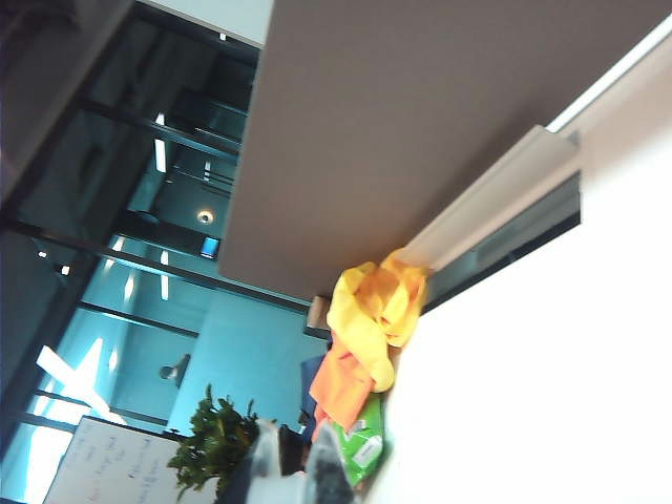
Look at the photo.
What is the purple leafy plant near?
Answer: The plant is green, not purple; it's by the whiteboard.
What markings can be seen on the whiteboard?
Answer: The whiteboard has lines of handwriting on it.
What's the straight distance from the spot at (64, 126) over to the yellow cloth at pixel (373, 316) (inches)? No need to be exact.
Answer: 120
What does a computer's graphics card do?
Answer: It processes and produces the images shown on the screen.
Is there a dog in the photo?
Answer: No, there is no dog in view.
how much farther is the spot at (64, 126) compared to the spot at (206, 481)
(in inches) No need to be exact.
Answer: 87
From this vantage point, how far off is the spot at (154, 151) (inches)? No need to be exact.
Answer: 200
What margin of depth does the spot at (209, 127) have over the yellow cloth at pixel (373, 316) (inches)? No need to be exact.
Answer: 161
